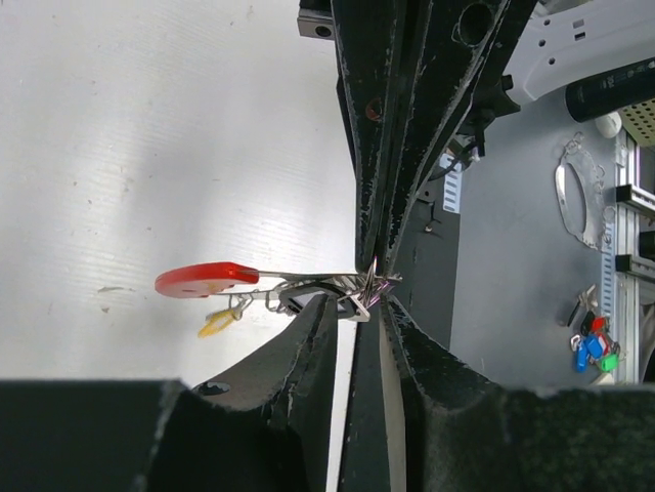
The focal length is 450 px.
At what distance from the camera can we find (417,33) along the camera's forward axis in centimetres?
11.5

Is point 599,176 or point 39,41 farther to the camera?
point 599,176

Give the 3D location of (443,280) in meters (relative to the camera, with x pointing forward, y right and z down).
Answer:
(0.530, 0.141, 0.041)

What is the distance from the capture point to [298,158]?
453 mm

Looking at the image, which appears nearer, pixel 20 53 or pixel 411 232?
pixel 20 53

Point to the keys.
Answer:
(291, 296)

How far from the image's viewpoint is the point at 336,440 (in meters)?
0.444

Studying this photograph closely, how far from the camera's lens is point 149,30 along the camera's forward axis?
399 mm

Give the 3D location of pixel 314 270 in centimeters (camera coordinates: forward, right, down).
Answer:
(44.9, -1.2, 2.4)

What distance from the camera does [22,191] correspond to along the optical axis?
0.344 meters

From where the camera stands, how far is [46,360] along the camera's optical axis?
340mm

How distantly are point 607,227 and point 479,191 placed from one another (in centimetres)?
31.3

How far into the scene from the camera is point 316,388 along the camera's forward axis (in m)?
0.078

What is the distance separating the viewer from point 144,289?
37.6 cm

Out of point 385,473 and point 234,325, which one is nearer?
point 234,325

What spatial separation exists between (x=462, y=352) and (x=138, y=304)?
0.365 meters

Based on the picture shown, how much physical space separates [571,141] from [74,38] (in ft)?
2.225

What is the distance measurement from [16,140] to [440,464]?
399mm
